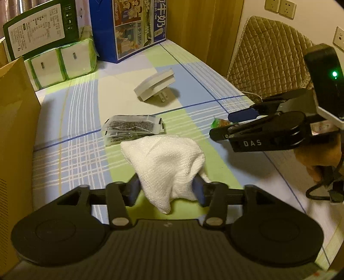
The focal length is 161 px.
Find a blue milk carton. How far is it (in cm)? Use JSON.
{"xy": [137, 26], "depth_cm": 39.2}
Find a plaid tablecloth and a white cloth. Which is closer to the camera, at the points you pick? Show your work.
Plaid tablecloth: at (71, 138), depth ≈ 22.7 cm
White cloth: at (166, 164), depth ≈ 14.0 cm
Comparison: 14.0 < 22.7
Closer to the camera: white cloth
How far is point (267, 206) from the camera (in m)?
0.06
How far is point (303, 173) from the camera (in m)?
0.20
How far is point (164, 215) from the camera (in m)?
0.16
